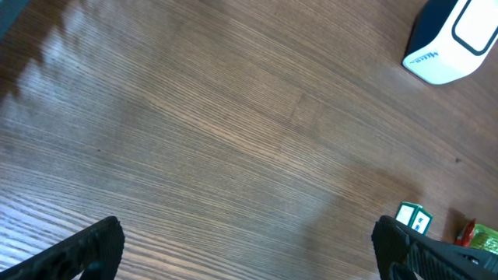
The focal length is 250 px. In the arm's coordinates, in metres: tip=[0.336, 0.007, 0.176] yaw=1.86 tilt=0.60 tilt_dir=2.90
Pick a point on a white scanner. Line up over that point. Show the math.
White scanner: at (455, 26)
Spot straight below the gripper: (192, 180)
Gap right in the image ~ 0.325 m
Gap up in the image ~ 0.197 m
Image right, in the arm's axes = (cos(yaw), sin(yaw)) = (cos(1.86), sin(1.86)) = (-0.285, 0.958)
Image up, in the arm's axes = (-sin(yaw), cos(yaw)) = (-0.958, -0.285)
Move = gap right * image right + gap up * image up = 0.325 * (-0.285, 0.958) + 0.197 * (-0.958, -0.285) = (-0.281, 0.255) m
Goal = tip + move = (0.336, 0.007) + (-0.281, 0.255) = (0.055, 0.262) m
Distance to move = sqrt((-0.281)**2 + 0.255**2) = 0.379 m
Lined up already (within 0.02 m)? 0.379 >= 0.02, so no
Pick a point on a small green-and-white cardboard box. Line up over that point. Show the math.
Small green-and-white cardboard box: at (412, 215)
Spot straight below the gripper: (192, 180)
Gap right in the image ~ 0.300 m
Gap up in the image ~ -0.054 m
Image right, in the arm's axes = (cos(yaw), sin(yaw)) = (cos(1.86), sin(1.86)) = (-0.285, 0.958)
Image up, in the arm's axes = (-sin(yaw), cos(yaw)) = (-0.958, -0.285)
Move = gap right * image right + gap up * image up = 0.300 * (-0.285, 0.958) + (-0.054) * (-0.958, -0.285) = (-0.034, 0.303) m
Goal = tip + move = (0.336, 0.007) + (-0.034, 0.303) = (0.302, 0.310) m
Distance to move = sqrt((-0.034)**2 + 0.303**2) = 0.305 m
Lined up already (within 0.02 m)? 0.305 >= 0.02, so no
